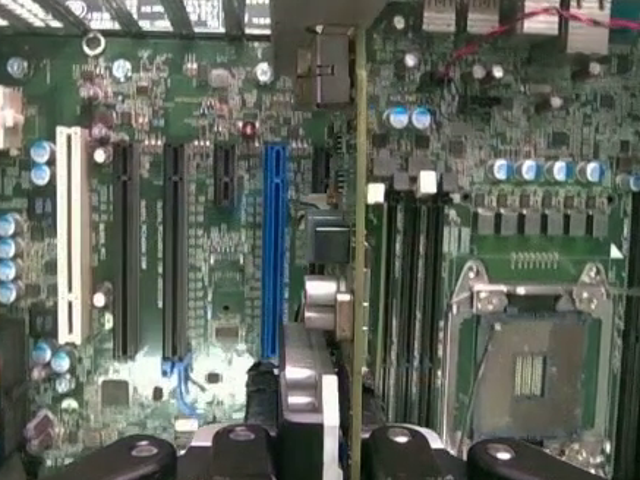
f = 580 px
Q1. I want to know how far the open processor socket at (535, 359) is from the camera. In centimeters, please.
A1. I'd say 26.5 centimeters.

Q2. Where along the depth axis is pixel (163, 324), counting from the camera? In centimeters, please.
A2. I'd say 24.0 centimeters.

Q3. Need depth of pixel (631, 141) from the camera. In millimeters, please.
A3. Estimated at 261 millimeters.

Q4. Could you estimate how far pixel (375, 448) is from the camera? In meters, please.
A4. The depth is 0.106 meters.

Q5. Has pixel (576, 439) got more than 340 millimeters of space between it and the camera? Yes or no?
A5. no

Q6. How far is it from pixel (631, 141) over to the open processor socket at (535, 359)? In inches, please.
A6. My estimate is 4.2 inches.

